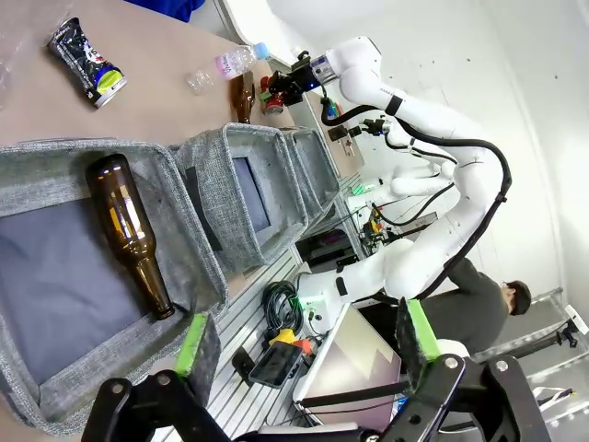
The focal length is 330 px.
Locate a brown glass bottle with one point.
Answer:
[129, 230]

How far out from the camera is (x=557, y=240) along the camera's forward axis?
2852 millimetres

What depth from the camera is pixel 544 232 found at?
113.89 inches

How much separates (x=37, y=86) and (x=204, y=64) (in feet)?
1.52

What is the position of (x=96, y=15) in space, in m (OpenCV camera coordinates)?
(-0.329, -0.350, 0.403)

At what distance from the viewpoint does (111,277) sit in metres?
0.34

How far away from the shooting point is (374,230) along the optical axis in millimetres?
2241

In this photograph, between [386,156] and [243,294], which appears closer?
[243,294]

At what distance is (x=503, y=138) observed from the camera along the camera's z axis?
2817 millimetres

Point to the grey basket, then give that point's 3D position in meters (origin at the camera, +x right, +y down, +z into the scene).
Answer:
[199, 250], at (-0.119, 0.030, 0.405)

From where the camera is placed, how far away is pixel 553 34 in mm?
1524

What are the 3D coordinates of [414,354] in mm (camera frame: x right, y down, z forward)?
(45, 48, 113)

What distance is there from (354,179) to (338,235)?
18.22 inches

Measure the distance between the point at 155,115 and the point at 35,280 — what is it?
34.0 centimetres

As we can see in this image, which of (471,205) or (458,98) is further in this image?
(458,98)

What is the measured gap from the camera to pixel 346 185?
2161 mm

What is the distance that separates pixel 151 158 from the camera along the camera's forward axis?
1.270 feet

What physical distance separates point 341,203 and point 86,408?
1929 millimetres

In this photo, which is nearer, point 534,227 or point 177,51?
point 177,51
